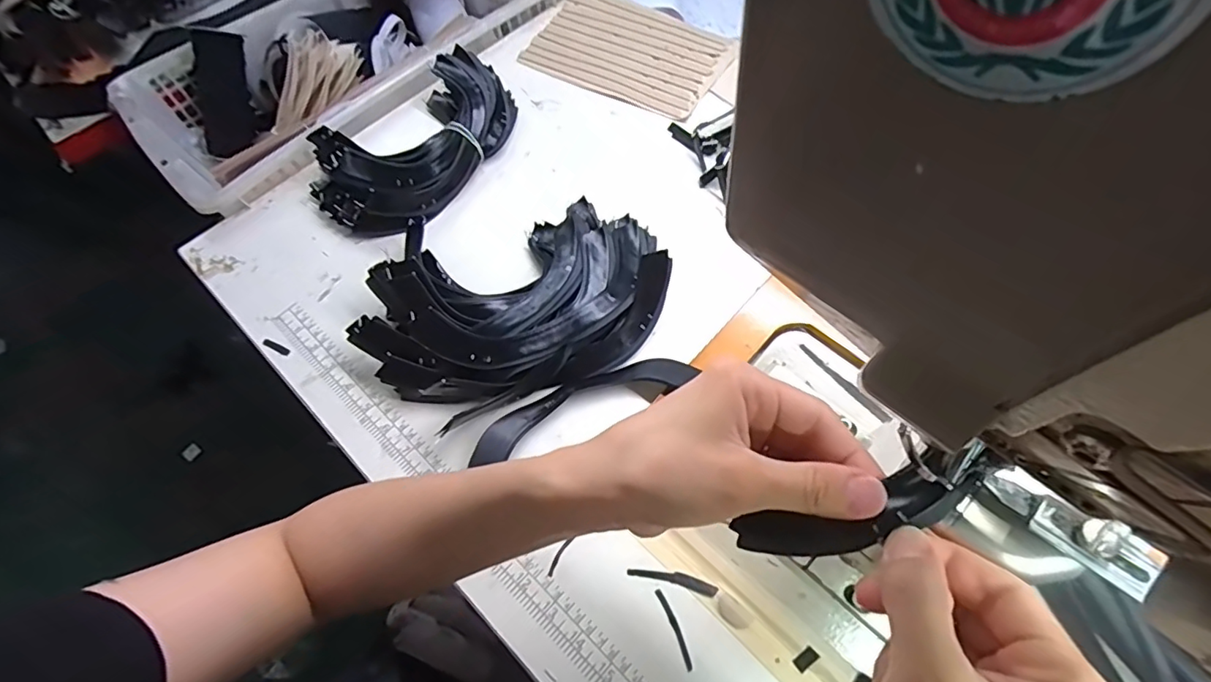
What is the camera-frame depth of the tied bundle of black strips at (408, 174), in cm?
53.3
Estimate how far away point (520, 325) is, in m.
0.420
